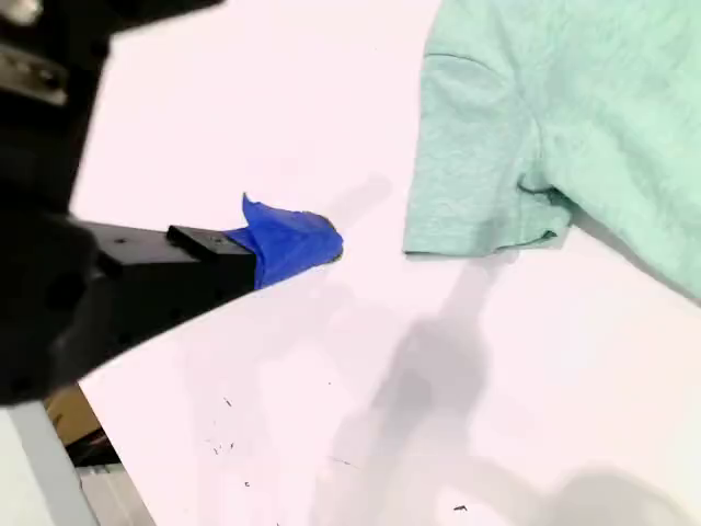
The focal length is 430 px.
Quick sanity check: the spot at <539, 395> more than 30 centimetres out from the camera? No
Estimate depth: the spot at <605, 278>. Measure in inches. Maybe 5.4 inches.
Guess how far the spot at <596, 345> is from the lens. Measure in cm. 13.8 centimetres or so.
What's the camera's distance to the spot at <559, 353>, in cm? Approximately 14.6 centimetres.
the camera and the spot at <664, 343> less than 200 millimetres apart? Yes
